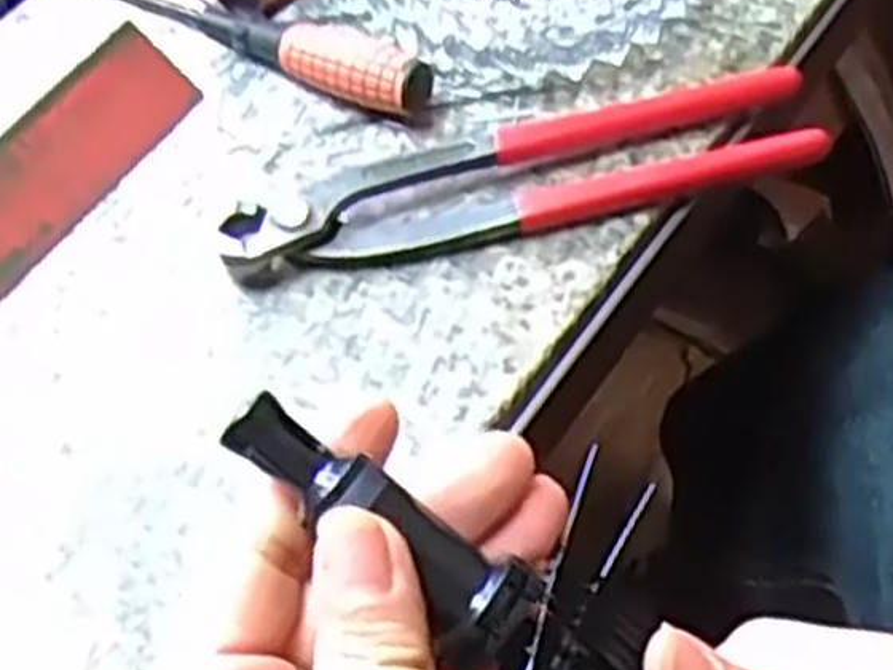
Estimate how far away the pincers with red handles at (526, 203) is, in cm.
39.3
